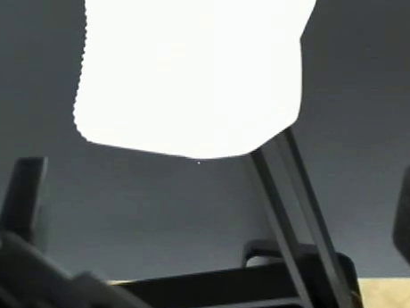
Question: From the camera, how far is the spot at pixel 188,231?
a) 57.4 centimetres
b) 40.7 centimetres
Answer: a) 57.4 centimetres

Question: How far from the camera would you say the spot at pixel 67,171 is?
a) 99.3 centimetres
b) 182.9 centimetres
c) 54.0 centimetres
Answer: c) 54.0 centimetres

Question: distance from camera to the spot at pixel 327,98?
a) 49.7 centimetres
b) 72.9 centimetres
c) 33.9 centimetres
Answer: a) 49.7 centimetres

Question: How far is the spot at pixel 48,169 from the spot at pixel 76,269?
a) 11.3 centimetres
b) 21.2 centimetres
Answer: a) 11.3 centimetres

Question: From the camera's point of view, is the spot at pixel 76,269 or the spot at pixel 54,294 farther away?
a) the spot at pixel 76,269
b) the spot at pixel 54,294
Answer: a) the spot at pixel 76,269

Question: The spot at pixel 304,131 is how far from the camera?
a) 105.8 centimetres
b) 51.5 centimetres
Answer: b) 51.5 centimetres

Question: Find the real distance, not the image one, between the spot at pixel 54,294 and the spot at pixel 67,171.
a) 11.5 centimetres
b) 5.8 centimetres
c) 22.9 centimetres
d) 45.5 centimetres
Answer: d) 45.5 centimetres

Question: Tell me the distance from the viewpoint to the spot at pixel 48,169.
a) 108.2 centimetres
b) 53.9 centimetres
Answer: b) 53.9 centimetres

